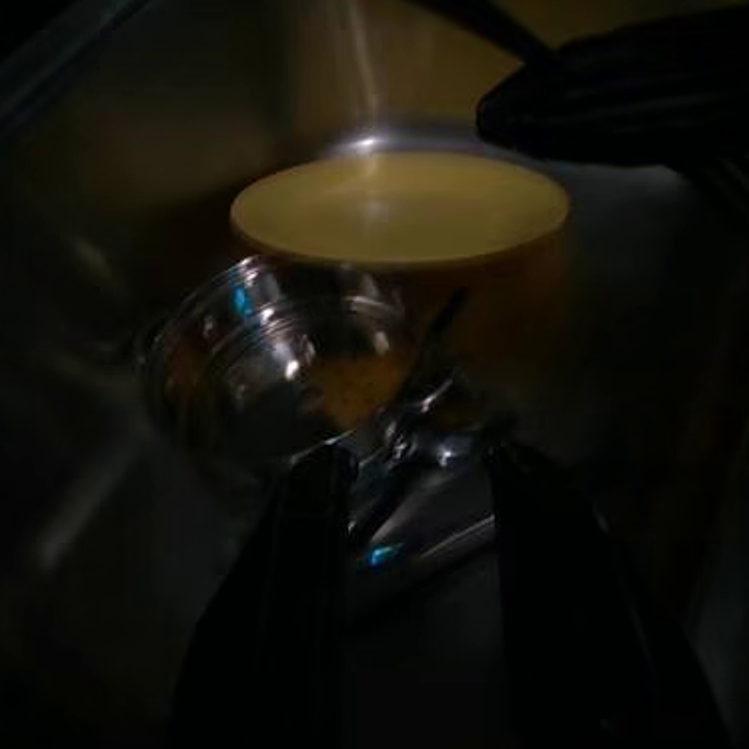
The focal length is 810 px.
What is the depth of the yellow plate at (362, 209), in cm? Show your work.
True size ≈ 21.3 cm
Edges: (233, 209), (567, 209)
Apparent size = 567 − 233 = 334 px
Depth = focal length × true size / apparent size = 810 × 21.3 / 334 = 51.7 cm
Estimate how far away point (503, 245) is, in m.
0.484
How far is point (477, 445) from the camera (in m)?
0.451
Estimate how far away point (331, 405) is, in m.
0.486
